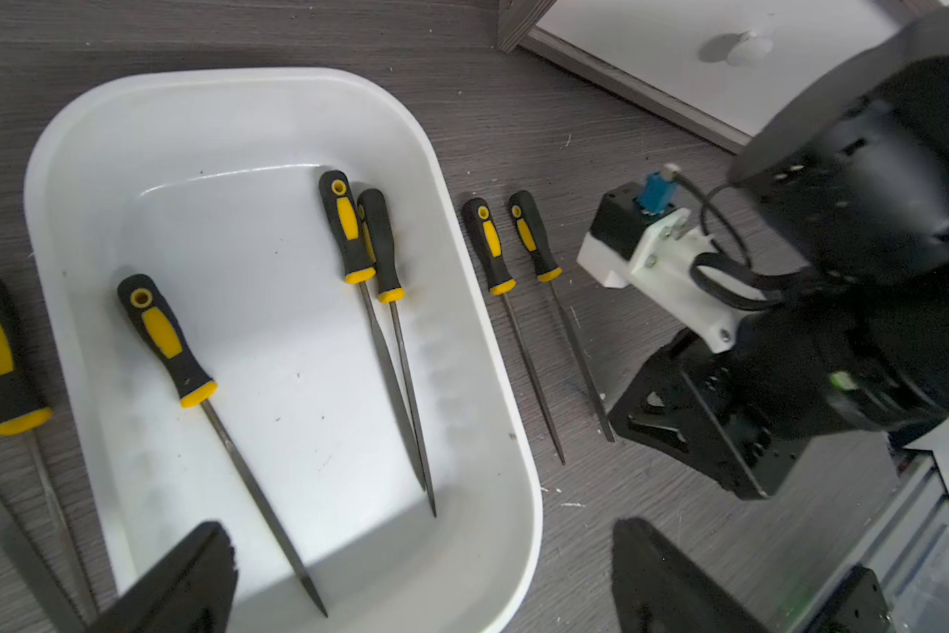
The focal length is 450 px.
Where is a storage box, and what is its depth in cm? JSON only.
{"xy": [232, 77], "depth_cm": 18.9}
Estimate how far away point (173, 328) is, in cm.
20.3
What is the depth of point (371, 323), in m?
0.256
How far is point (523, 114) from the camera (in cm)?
34.9
